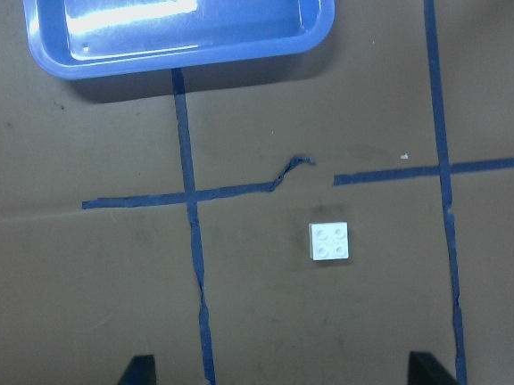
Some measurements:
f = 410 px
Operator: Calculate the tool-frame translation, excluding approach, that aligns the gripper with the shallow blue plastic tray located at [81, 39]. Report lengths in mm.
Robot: The in-plane displacement from the gripper axis to the shallow blue plastic tray located at [81, 39] amounts to 168 mm to the left and 198 mm up.
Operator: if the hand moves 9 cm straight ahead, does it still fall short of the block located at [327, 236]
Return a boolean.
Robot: true
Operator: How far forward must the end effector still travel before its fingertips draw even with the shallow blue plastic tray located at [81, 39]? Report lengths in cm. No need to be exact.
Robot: The shallow blue plastic tray located at [81, 39] is 24 cm ahead.
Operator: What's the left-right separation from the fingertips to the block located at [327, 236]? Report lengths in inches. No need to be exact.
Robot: Roughly 2 in to the right for the block located at [327, 236].
